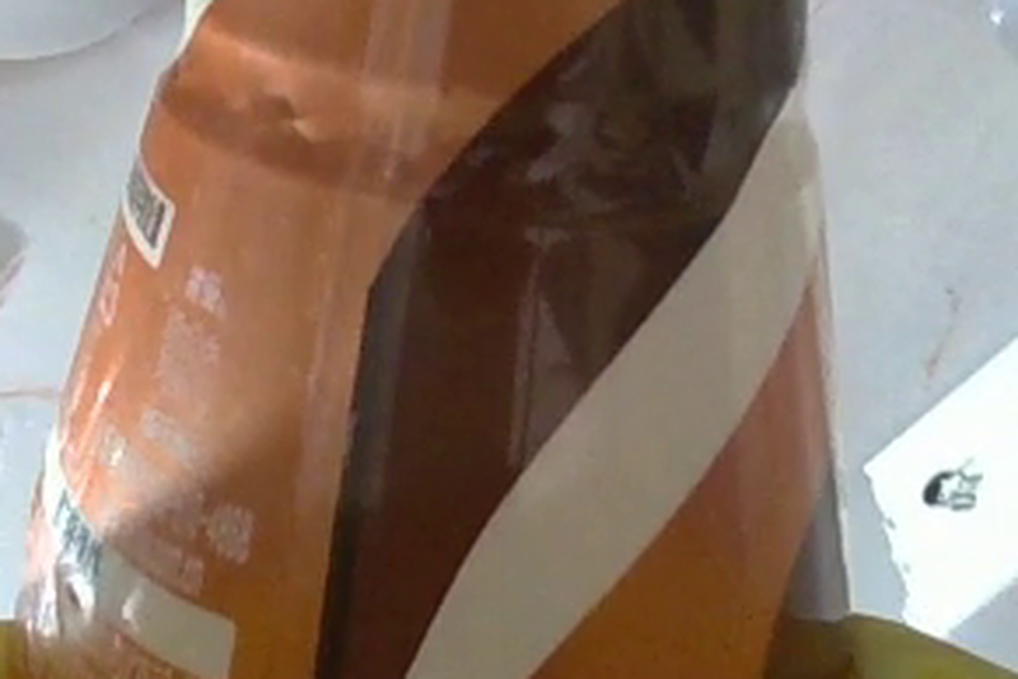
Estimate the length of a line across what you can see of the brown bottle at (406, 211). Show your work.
True size ~ 3.7 cm
Edge pixels: (127, 197), (822, 233)
Apparent size = sqrt((822 - 127)**2 + (233 - 197)**2) = 696 px
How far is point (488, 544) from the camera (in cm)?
6.5
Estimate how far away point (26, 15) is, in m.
0.14
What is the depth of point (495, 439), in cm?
6.5
